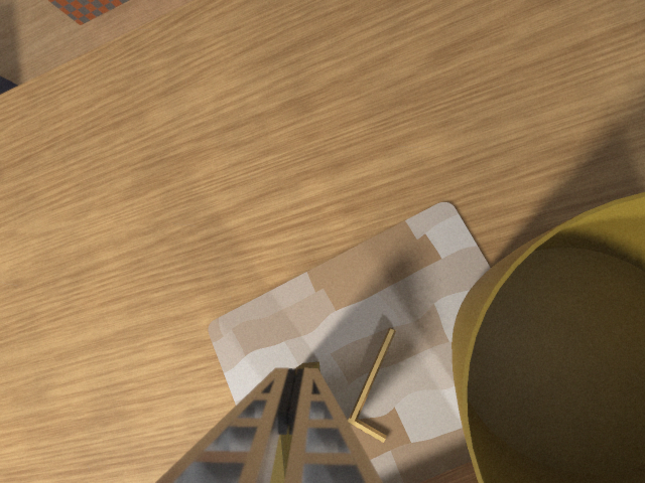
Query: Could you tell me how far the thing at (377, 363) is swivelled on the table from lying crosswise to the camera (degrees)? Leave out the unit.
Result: 65
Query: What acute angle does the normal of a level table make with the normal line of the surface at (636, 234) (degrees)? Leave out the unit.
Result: 85
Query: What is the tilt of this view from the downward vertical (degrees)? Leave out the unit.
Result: 16
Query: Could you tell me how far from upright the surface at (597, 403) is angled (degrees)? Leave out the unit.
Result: 90
